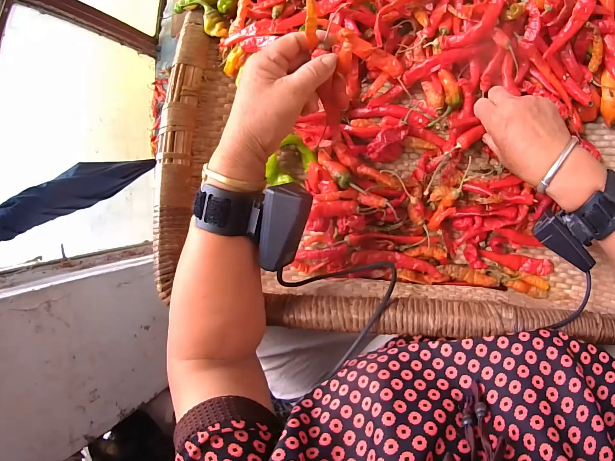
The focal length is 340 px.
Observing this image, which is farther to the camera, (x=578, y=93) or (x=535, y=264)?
(x=535, y=264)

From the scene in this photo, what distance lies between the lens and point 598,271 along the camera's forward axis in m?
0.279

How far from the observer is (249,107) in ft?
0.785

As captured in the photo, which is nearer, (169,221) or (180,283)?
(180,283)

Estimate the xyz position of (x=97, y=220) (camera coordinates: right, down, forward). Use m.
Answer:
(-0.531, -0.023, 0.734)

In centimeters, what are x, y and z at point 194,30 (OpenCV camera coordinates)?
(-15.3, -25.1, 36.1)

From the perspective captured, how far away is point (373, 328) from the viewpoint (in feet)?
0.959

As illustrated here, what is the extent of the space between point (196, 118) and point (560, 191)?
0.389 meters

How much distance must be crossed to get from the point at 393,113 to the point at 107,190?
62.7 centimetres

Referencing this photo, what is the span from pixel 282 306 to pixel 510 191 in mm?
270

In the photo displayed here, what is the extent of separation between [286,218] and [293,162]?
0.572ft

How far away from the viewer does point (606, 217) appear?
0.629 feet

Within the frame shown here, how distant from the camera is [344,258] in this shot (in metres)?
0.385

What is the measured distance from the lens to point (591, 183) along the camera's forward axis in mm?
196

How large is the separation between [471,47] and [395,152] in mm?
149

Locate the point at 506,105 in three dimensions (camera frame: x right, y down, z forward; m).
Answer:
(0.173, -0.112, 0.247)

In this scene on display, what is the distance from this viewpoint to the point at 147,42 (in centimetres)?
88.0

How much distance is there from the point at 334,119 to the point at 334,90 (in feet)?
0.113

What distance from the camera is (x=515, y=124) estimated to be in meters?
0.239

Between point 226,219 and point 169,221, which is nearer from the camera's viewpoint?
point 226,219

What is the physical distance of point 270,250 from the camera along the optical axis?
0.269 meters
